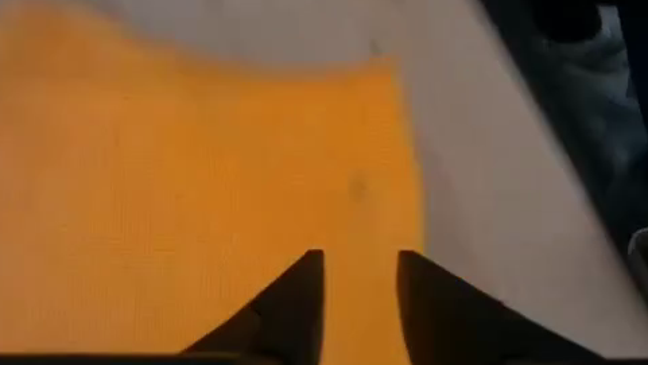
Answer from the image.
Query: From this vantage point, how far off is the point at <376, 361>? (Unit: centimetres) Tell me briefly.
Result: Maybe 16.3 centimetres.
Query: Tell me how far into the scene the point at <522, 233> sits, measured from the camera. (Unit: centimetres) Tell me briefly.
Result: Close to 18.0 centimetres.
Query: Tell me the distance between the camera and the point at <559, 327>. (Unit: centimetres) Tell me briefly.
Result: The depth is 17.1 centimetres.
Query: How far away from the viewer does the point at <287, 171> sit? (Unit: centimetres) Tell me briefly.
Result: 18.0 centimetres from the camera.
